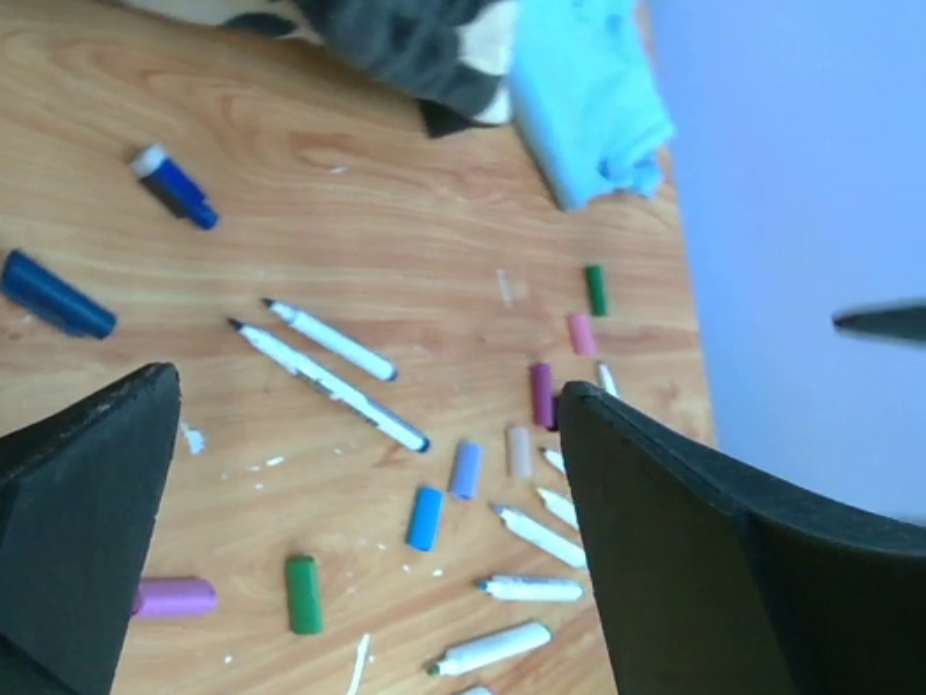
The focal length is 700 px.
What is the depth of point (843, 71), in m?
0.697
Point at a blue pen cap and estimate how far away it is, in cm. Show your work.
Location: (29, 286)
Edge pixels: (4, 267), (106, 336)
Size in the image = √((106 - 4)² + (336 - 267)²) = 123 px
Real size ≈ 4.0 cm
Depth = focal length × real size / size in the image = 700 × 4.0 / 123 = 22.8 cm
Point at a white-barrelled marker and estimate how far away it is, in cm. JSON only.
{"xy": [297, 318], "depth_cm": 31.4}
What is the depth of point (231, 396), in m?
0.291
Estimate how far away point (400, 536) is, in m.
0.350
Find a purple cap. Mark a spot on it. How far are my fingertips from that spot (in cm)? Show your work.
Where the fingertips would meet: pixel (365, 388), depth ≈ 14.9 cm
Purple cap: pixel (470, 454), depth ≈ 39.1 cm
Forward = object depth - fingertip depth = 39.1 - 14.9 = 24.2 cm
Right of the fingertips ≈ 5.8 cm
Down from the fingertips ≈ 6.7 cm
Distance = √(forward² + right² + down²) = √(24.2² + 5.8² + 6.7²) = 25.8 cm
